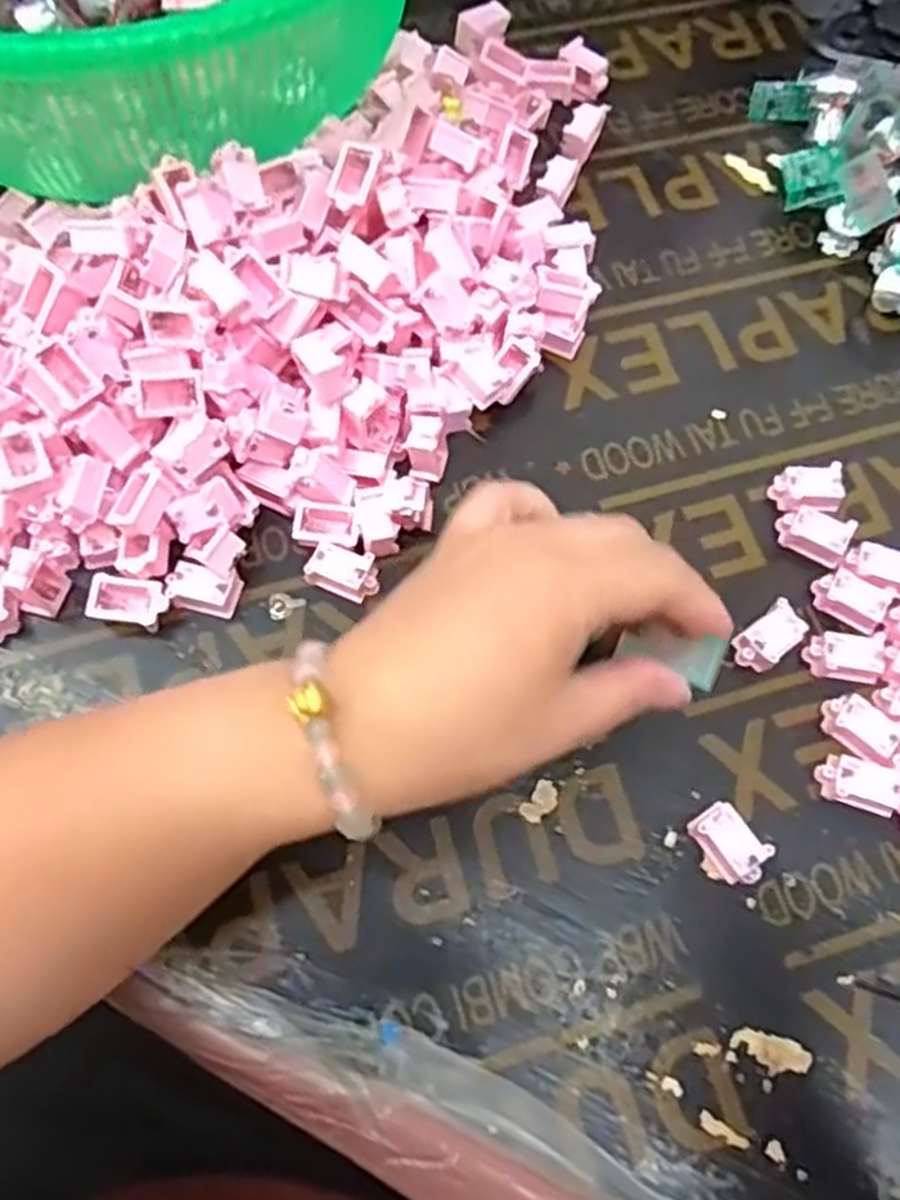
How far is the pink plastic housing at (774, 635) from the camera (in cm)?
36.3
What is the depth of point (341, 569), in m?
0.36
